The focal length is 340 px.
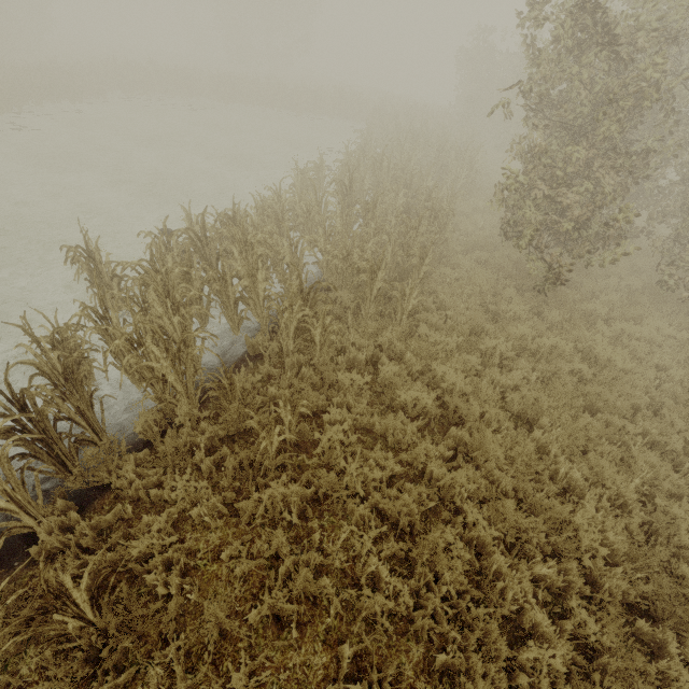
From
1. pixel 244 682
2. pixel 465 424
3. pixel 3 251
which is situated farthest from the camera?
pixel 3 251

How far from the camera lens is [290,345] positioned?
6172 mm

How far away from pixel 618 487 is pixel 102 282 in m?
9.33

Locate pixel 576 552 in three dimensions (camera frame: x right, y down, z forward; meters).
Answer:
(2.81, 2.52, 4.17)

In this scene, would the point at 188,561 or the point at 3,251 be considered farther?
the point at 3,251

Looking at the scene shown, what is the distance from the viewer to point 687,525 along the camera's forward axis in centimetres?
430

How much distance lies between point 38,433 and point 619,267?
42.3ft

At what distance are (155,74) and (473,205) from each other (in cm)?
2920

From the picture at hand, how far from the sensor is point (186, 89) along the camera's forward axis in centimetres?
2627

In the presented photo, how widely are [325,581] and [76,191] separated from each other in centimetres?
1558

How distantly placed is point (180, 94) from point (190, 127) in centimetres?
884

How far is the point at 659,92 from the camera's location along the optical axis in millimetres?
6012

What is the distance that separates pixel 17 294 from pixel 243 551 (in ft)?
27.6

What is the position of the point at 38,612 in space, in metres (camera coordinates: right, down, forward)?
(-2.27, 1.98, 2.55)

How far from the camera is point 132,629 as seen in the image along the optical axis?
10.9 ft

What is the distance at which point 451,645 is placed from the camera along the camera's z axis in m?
3.35

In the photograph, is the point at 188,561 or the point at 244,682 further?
the point at 188,561

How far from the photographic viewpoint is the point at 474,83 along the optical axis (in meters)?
21.9

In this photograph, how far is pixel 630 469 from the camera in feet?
16.5

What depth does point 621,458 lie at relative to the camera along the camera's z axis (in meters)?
5.38

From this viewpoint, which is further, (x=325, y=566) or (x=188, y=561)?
(x=325, y=566)

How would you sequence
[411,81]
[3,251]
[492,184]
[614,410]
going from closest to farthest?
[614,410]
[3,251]
[492,184]
[411,81]
